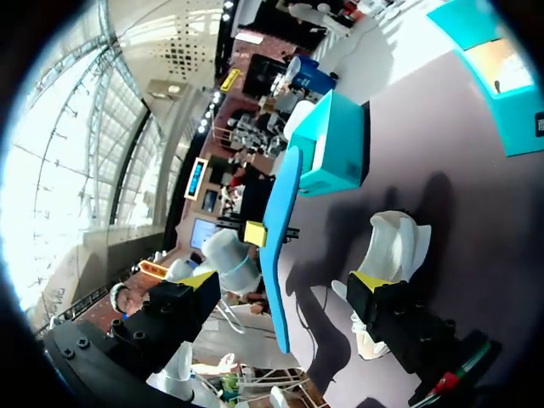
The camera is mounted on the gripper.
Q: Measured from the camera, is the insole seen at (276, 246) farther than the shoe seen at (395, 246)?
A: No
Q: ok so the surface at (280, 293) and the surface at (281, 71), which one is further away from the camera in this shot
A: The surface at (281, 71) is the more distant one.
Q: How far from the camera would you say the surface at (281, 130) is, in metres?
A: It's 3.61 metres away.
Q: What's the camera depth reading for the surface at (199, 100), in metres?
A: 5.34 metres from the camera.
